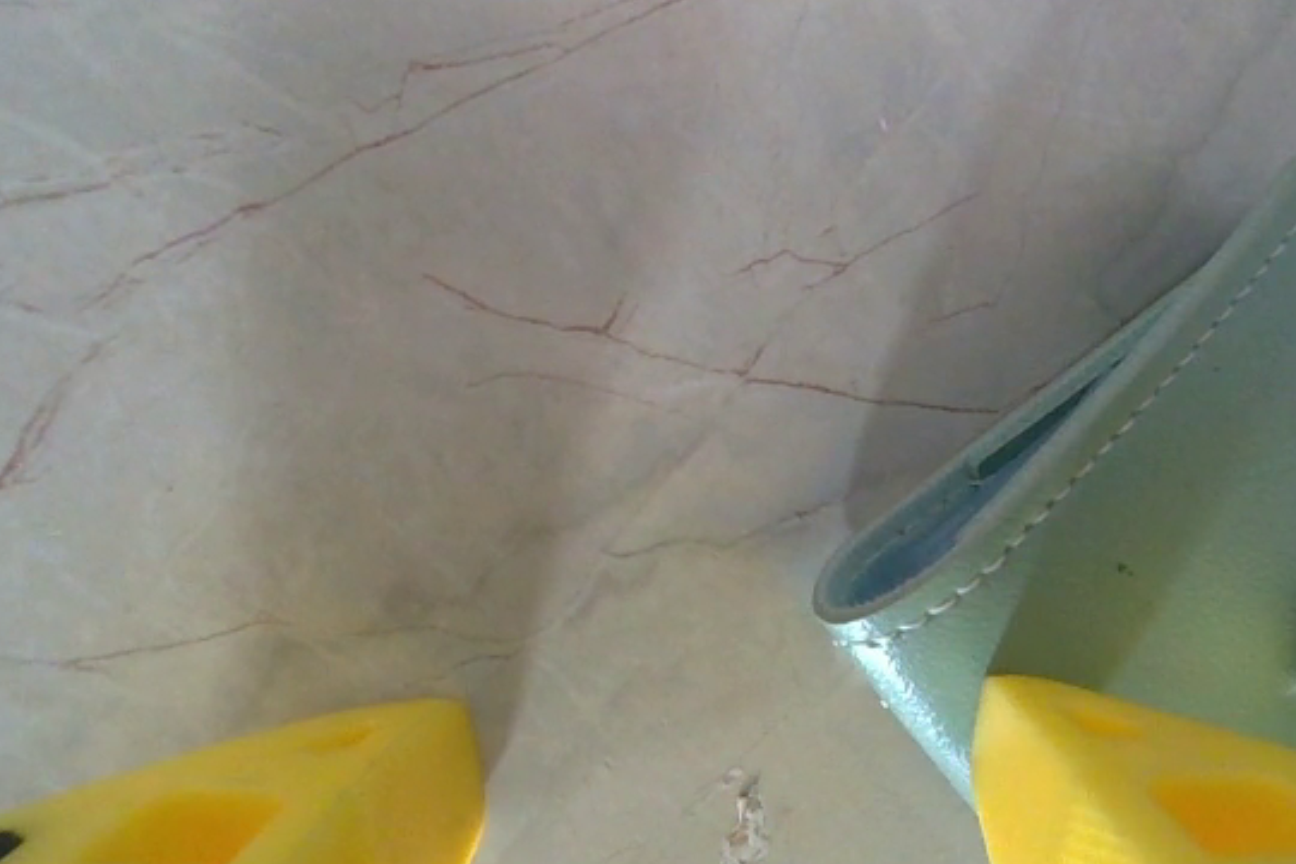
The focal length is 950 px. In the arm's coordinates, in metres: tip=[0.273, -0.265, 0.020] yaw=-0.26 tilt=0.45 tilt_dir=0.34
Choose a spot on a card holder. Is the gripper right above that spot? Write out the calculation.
Card holder: at (1148, 541)
Where the gripper would land: (690, 693)
Error right in the picture ~ 0.039 m
Error up in the picture ~ 0.019 m
Picture right, in the arm's axes = (cos(yaw), sin(yaw)) = (cos(-0.26), sin(-0.26)) = (0.966, -0.257)
Picture up, in the arm's axes = (-sin(yaw), cos(yaw)) = (0.257, 0.966)
Move = error right * picture right + error up * picture up = 0.039 * (0.966, -0.257) + 0.019 * (0.257, 0.966) = (0.043, 0.008) m
Goal = tip + move = (0.273, -0.265) + (0.043, 0.008) = (0.316, -0.257) m
Length of the move = sqrt(0.043**2 + 0.008**2) = 0.044 m
Lined up (within 0.02 m)? 0.044 >= 0.02, so no
